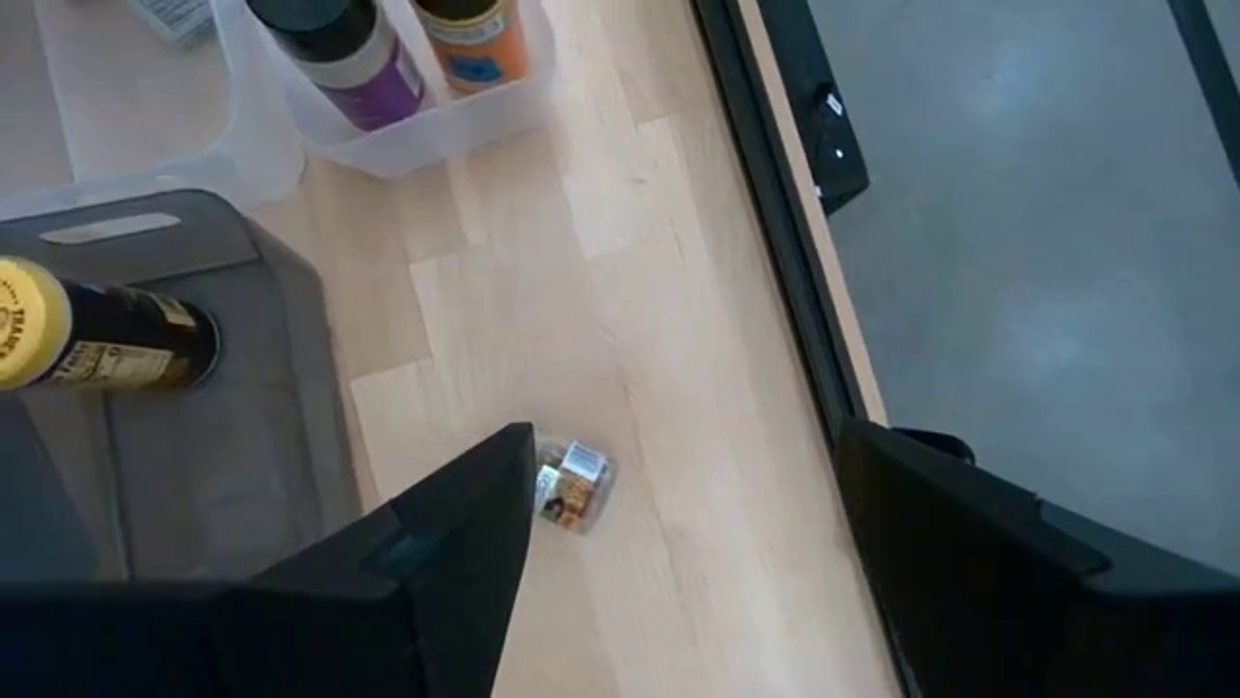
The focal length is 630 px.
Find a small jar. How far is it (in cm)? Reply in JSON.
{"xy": [572, 485], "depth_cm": 30.3}
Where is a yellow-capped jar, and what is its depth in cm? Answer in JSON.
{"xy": [97, 338], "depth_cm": 25.6}
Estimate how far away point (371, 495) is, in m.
0.34
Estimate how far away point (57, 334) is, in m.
0.24
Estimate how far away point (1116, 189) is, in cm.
127.4
